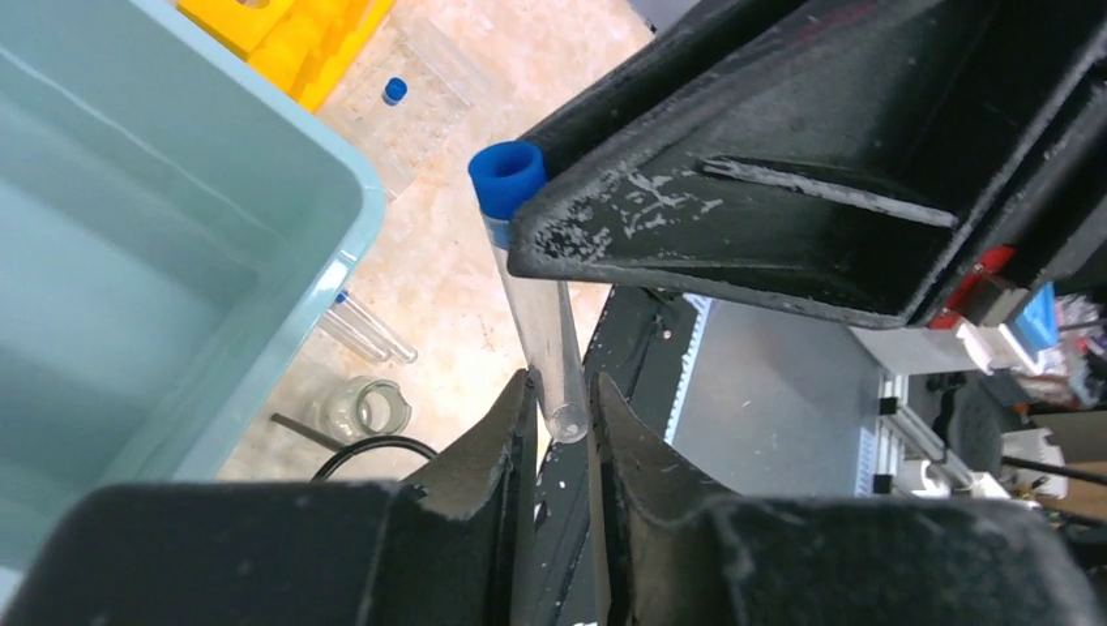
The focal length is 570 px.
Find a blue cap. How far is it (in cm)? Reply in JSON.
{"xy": [505, 166], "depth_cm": 9.7}
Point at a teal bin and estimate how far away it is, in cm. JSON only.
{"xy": [193, 205], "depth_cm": 33.9}
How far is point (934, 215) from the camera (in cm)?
9.9
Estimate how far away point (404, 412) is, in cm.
33.0
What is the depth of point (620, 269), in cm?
10.5
